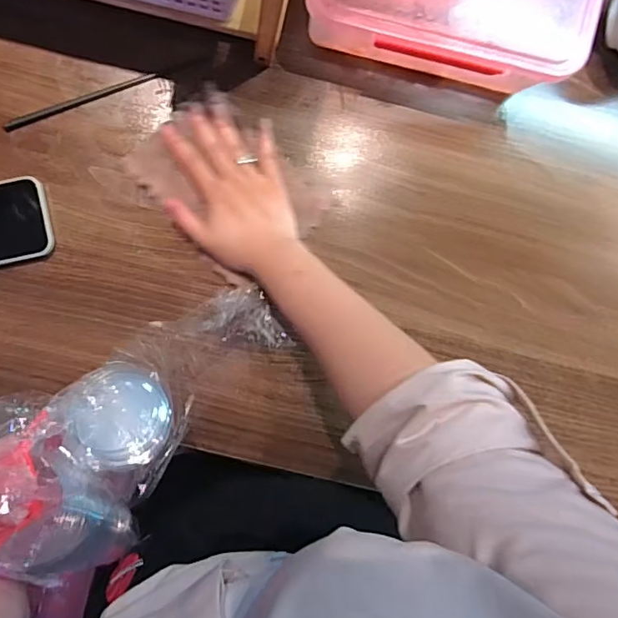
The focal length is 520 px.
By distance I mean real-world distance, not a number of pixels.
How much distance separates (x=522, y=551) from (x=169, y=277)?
1.265ft

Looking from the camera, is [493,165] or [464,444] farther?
[493,165]

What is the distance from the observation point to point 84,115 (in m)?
0.50

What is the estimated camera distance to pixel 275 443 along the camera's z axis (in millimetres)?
553

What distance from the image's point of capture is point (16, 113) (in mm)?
486

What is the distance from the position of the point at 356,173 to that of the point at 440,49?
132 millimetres

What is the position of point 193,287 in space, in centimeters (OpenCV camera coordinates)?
(-12.2, -2.4, 52.7)

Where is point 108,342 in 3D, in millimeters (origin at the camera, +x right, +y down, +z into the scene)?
(-211, 34, 518)

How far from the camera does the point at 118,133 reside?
1.669 ft

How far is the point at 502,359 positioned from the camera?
1.924ft

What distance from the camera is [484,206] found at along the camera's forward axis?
569mm

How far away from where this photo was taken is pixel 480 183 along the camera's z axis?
22.40 inches

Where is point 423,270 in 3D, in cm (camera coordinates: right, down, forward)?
(11.5, -4.2, 56.2)

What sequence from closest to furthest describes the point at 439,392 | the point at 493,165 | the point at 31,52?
the point at 439,392 < the point at 31,52 < the point at 493,165

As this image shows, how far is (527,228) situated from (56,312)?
499mm

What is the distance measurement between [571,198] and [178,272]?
41.9cm

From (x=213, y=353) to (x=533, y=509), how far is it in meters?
0.33

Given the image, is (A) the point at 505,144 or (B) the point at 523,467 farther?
(A) the point at 505,144

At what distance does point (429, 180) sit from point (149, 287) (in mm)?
309

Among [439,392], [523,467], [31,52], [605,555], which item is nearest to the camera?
[605,555]

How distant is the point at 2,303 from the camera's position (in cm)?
49.5

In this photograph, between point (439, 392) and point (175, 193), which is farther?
point (175, 193)

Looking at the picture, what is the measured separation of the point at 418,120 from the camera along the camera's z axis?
0.55m
